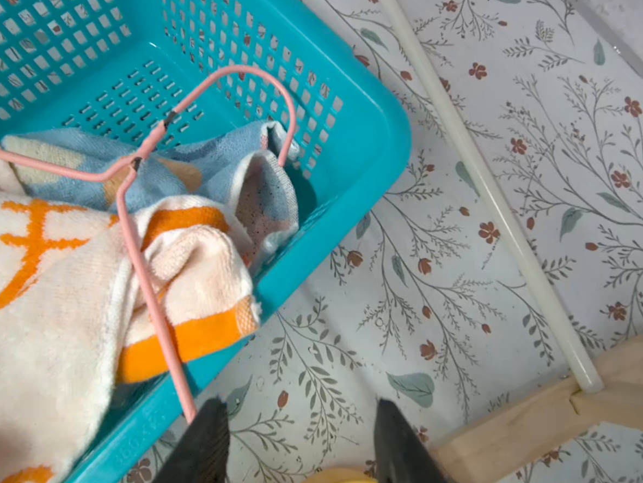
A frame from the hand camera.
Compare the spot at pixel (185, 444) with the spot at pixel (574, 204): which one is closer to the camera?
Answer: spot at pixel (185, 444)
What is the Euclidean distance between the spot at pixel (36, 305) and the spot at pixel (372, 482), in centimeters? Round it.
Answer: 21
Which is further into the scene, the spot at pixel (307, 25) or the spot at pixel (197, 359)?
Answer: spot at pixel (307, 25)
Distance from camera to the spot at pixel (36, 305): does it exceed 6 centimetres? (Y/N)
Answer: Y
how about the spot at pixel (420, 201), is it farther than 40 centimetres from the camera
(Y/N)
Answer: N
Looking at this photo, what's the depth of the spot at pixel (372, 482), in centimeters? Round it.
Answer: 24
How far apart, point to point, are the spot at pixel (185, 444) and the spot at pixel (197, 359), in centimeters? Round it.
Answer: 7
